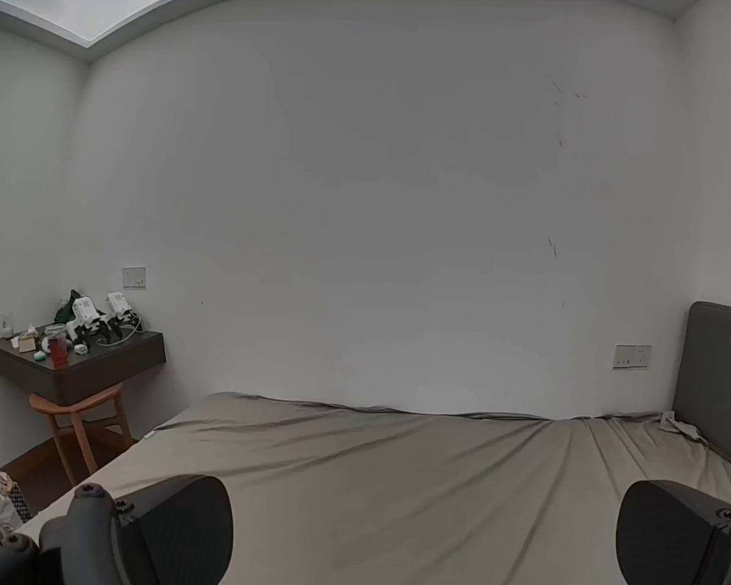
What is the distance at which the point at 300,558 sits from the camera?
0.555 meters

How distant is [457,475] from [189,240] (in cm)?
135.2

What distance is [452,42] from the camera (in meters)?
1.075

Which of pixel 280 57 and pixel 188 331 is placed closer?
pixel 280 57

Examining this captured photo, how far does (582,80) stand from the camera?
0.983m

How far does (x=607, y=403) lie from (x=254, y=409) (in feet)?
4.579

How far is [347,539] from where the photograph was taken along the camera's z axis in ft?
2.014

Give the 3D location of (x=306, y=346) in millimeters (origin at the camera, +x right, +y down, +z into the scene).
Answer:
(-231, 204, 1307)

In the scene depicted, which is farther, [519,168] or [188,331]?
[188,331]

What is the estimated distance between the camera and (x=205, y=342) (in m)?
1.407

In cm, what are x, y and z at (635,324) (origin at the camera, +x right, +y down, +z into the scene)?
(102.0, 11.2, 103.5)

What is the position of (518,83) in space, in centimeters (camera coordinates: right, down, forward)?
(52.8, -79.2, 104.5)

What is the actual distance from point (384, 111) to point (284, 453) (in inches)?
47.07

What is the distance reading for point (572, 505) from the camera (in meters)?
0.631

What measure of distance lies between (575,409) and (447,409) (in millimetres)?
516

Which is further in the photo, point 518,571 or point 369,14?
point 369,14

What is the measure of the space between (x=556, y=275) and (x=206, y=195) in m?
1.410

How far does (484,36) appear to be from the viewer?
104.6 centimetres

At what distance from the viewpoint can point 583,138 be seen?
101.5cm

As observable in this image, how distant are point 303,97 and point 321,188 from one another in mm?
390

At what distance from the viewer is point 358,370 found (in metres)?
1.273
